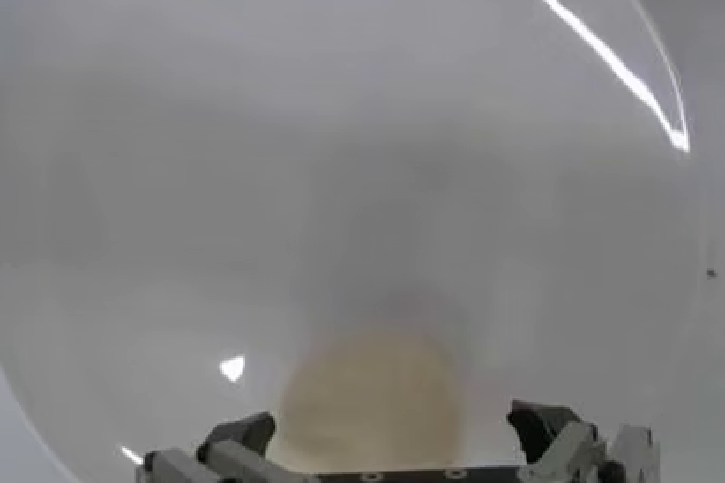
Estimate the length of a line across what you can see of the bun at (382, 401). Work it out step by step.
Physical size: about 8.3 cm
Endpoints: (281, 401), (461, 401)
Size in pixels = 461 - 281 = 180 px
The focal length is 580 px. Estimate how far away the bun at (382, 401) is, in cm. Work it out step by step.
Distance = focal length * physical size / size in pixels = 580 * 8.3 / 180 = 26.7 cm
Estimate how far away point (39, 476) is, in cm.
25.4
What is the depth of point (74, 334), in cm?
24.9
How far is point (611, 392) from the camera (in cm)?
27.9
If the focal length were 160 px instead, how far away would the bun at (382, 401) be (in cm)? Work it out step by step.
Distance = focal length * physical size / size in pixels = 160 * 8.3 / 180 = 7.4 cm
